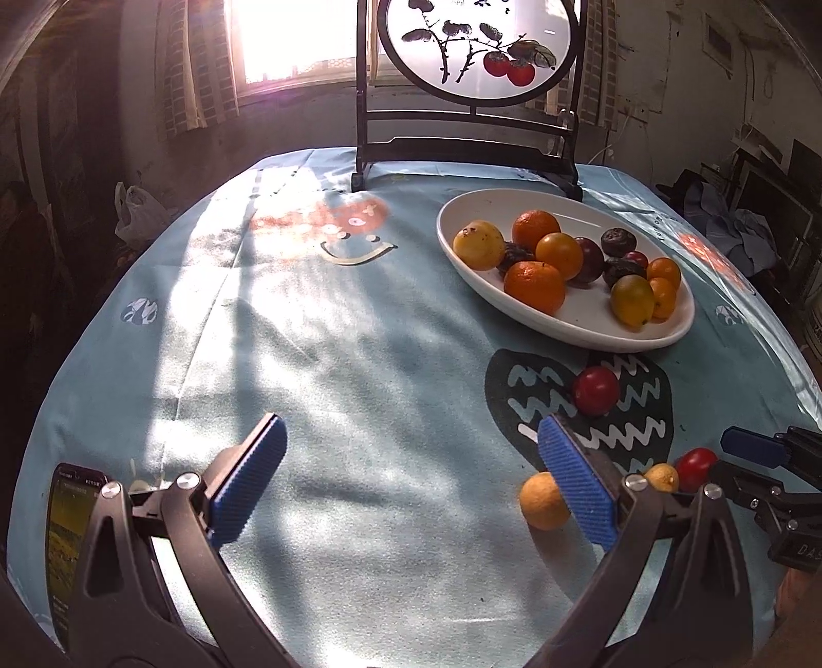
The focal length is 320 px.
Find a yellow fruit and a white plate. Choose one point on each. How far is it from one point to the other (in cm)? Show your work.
Yellow fruit: pixel (478, 244), depth ≈ 21.0 cm
White plate: pixel (580, 221), depth ≈ 33.0 cm
Gap across the image ≈ 17.5 cm
Depth gap = 33.0 - 21.0 = 12.0 cm
Straight-line distance = sqrt(gap across the image^2 + depth gap^2) = sqrt(17.5^2 + 12.0^2) = 21.2 cm
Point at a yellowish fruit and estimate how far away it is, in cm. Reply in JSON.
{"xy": [543, 506], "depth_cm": 11.3}
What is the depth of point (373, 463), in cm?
14.8
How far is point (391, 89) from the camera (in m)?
0.840
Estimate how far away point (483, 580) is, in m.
0.105
